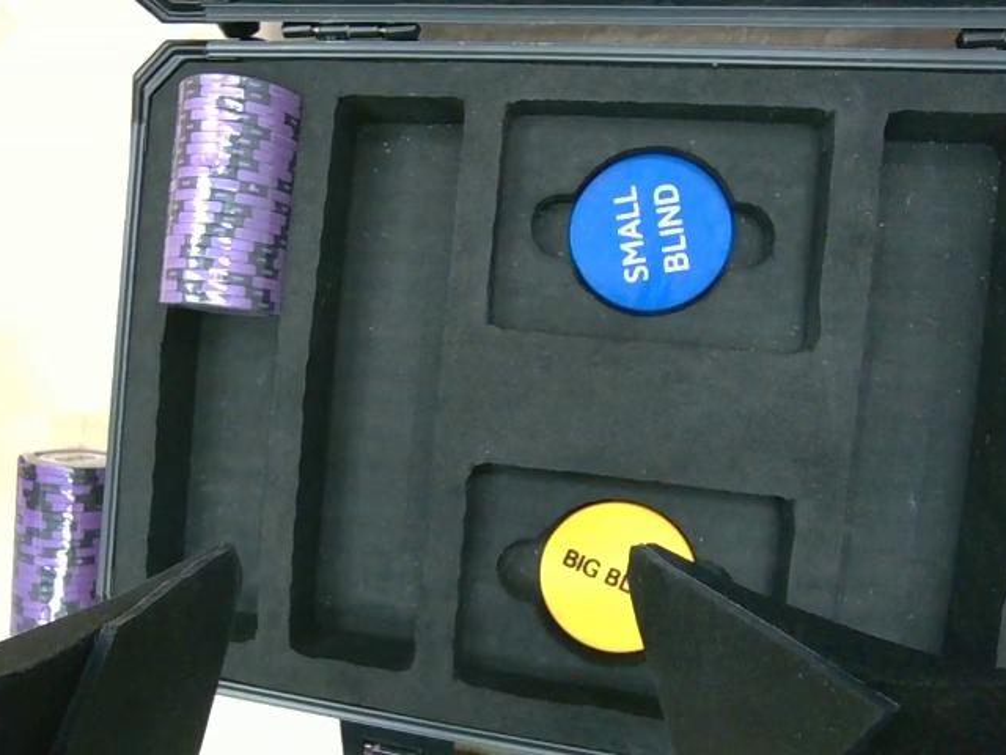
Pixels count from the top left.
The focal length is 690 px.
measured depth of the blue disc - 0.209 meters
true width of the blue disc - 0.049 meters
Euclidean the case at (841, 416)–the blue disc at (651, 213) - 0.079 meters
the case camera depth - 0.184 meters
